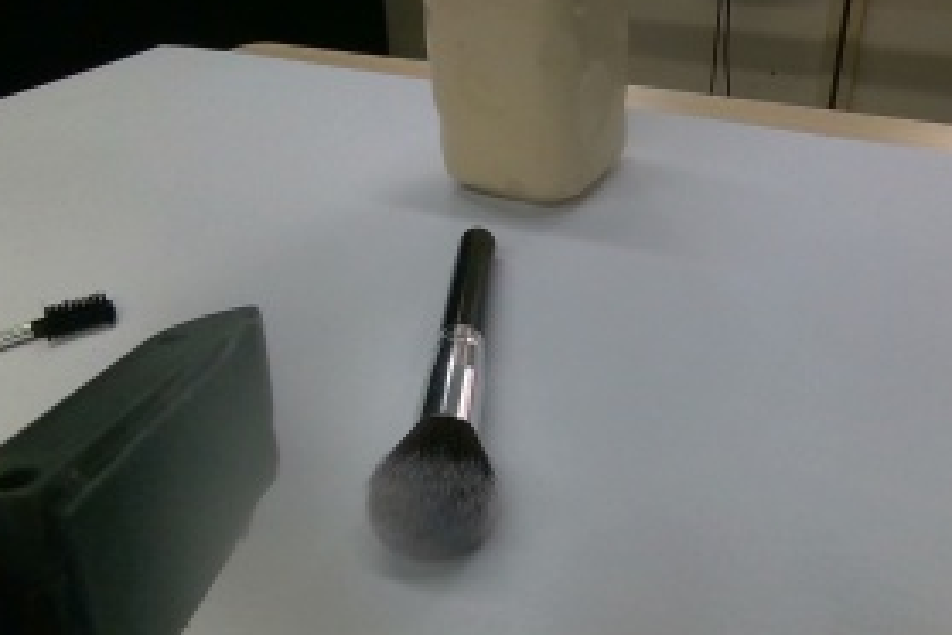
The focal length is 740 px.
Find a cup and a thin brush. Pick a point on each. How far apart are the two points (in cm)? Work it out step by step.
Cup: at (523, 1), depth: about 31.4 cm
Thin brush: at (87, 312), depth: about 30.0 cm
Difference across the image: about 22.0 cm
Depth difference = 31.4 - 30.0 = 1.4 cm
Total distance = sqrt(difference across the image^2 + depth difference^2) = sqrt(22.0^2 + 1.4^2) = 22.0 cm
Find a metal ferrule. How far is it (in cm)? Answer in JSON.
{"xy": [452, 387], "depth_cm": 23.8}
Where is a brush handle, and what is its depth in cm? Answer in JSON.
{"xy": [479, 240], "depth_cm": 31.7}
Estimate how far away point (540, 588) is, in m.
0.19
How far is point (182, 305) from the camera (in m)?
0.31
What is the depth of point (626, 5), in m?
0.36
